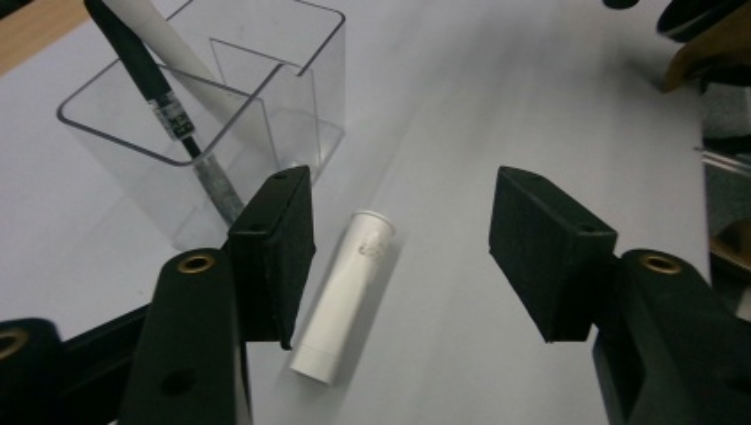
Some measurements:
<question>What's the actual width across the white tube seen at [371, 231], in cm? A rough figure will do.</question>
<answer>I'd estimate 2 centimetres.</answer>
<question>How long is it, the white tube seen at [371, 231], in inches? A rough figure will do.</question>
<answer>Around 3 inches long.</answer>
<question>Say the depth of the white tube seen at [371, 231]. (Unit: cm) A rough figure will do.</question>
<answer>Estimated at 21 centimetres.</answer>
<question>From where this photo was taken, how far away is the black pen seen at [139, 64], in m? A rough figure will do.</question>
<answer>That's 0.15 metres.</answer>
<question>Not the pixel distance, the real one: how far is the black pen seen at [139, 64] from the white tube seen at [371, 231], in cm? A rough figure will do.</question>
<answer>About 13 centimetres, straight-line.</answer>
